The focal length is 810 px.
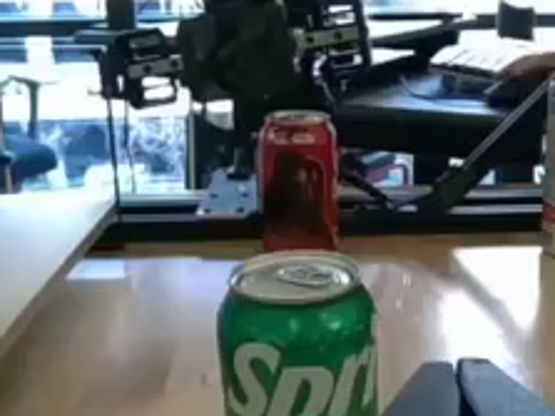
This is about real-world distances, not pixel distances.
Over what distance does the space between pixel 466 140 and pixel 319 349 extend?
0.74 metres

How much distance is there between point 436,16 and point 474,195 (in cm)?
69.0

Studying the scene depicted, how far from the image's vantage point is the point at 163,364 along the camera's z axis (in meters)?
0.52

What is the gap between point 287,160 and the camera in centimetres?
65.6

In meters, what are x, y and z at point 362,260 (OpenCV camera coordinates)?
(0.075, 0.046, 0.695)

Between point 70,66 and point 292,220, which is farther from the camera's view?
point 70,66

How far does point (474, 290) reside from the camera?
0.62m

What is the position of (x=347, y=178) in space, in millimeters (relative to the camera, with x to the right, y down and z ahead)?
(70, -28, 786)

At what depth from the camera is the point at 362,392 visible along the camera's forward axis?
31.0 centimetres

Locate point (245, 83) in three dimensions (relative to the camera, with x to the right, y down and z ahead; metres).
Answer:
(-0.020, -0.084, 0.557)

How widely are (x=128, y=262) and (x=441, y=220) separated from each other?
0.948 ft

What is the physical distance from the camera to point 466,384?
93 mm

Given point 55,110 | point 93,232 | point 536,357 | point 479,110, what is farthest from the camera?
point 55,110

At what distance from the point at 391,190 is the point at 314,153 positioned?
197 millimetres

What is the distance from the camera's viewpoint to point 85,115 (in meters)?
3.25

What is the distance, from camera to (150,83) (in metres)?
0.62

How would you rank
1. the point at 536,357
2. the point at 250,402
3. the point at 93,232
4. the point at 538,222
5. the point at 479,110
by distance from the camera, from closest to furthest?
the point at 250,402 → the point at 536,357 → the point at 93,232 → the point at 538,222 → the point at 479,110

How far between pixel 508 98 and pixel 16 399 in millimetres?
760

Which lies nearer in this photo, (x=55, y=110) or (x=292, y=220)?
(x=292, y=220)

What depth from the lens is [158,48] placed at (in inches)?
24.22

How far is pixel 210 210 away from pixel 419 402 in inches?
27.27

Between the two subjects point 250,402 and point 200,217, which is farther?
point 200,217

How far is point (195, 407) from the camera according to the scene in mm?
469
